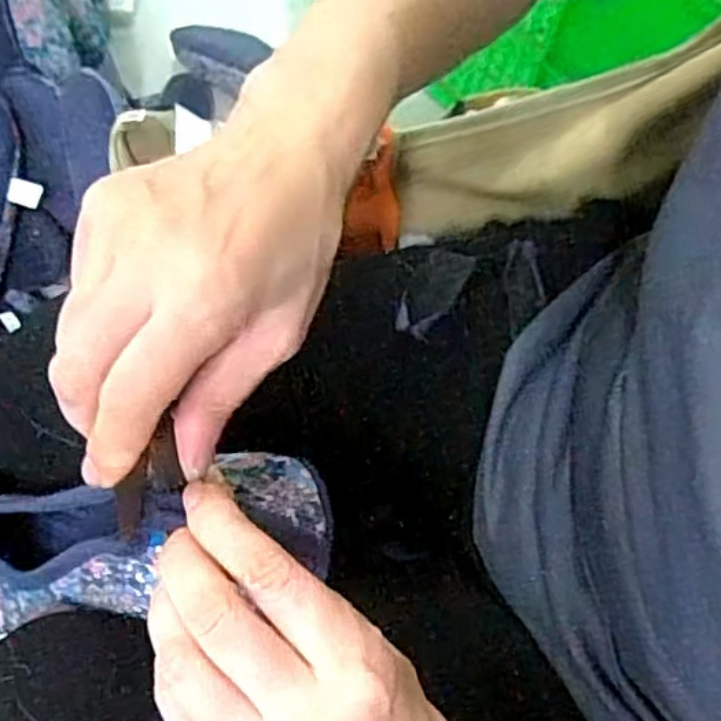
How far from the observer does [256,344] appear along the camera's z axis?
272mm

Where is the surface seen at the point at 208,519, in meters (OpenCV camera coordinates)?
(-0.047, 0.050, 0.238)

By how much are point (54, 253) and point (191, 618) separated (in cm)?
68.7

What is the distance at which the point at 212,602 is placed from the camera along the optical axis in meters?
0.220

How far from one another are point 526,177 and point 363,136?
0.878ft

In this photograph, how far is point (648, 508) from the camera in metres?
0.320

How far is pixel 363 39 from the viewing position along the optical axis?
31.3cm

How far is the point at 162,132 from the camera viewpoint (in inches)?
18.42

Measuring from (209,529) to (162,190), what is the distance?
0.345ft

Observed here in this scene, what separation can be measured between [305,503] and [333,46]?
0.164 meters

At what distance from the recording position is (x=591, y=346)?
405mm

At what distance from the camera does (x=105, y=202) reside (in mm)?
260

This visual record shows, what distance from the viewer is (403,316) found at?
431 millimetres

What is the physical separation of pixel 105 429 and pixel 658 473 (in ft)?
0.673

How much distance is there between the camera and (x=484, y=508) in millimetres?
435

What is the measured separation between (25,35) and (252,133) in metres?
0.659

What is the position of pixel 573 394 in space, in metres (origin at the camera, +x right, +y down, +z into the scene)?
(0.101, 0.021, 0.407)

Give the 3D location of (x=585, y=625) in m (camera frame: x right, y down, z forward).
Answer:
(0.102, 0.124, 0.367)
